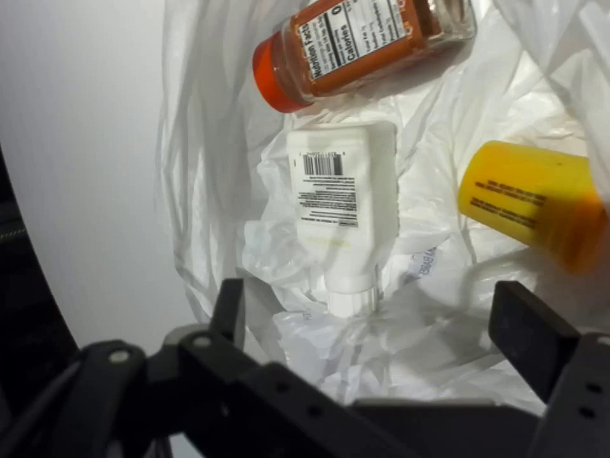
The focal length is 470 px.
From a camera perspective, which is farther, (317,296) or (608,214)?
(317,296)

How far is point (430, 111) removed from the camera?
24.3 centimetres

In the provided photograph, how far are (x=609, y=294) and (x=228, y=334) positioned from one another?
16.8 centimetres

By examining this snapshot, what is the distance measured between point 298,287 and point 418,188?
10.1 centimetres

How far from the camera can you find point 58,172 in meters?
0.540

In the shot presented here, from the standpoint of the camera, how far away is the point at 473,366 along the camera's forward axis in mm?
262

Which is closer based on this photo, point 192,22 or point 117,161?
point 192,22

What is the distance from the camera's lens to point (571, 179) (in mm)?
184

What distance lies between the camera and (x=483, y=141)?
0.762 ft

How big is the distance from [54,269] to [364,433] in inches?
26.17

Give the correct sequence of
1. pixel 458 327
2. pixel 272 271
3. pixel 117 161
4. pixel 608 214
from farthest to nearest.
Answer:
1. pixel 117 161
2. pixel 272 271
3. pixel 458 327
4. pixel 608 214

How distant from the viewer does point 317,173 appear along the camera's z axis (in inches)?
10.37

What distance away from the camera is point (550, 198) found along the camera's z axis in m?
0.189

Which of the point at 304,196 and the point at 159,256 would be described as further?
the point at 159,256

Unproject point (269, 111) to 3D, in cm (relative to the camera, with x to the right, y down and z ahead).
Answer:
(-2.3, -7.6, 30.1)

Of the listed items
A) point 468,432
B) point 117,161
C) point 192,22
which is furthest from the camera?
point 117,161

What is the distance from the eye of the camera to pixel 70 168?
1.697 ft

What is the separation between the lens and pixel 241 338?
144 millimetres

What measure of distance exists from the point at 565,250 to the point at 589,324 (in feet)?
0.154

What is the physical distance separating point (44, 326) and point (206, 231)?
1.432 m

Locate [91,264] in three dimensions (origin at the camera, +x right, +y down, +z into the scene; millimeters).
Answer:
(-262, 44, 558)

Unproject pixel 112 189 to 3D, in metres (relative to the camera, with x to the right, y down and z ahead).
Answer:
(-0.202, -0.042, 0.477)
